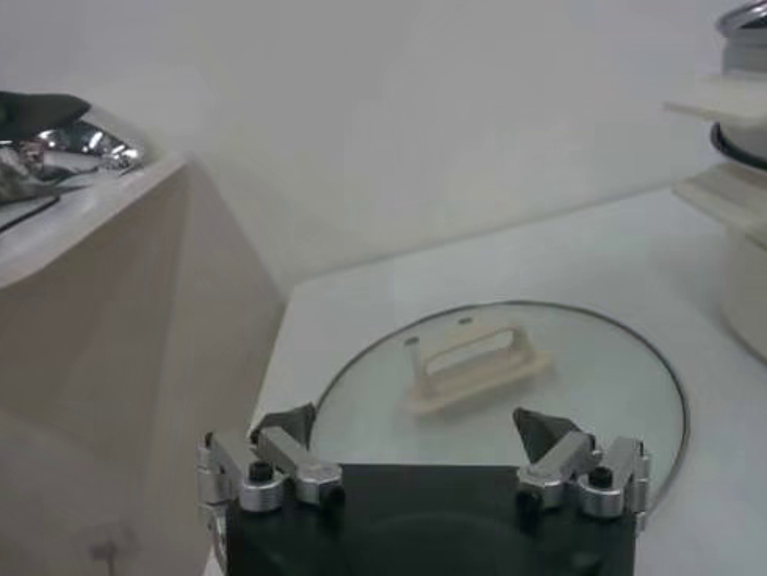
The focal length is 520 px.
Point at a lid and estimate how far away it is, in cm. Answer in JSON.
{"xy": [420, 403], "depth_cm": 37.8}
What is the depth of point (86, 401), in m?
0.769
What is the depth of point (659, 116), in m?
0.617
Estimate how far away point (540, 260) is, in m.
0.571
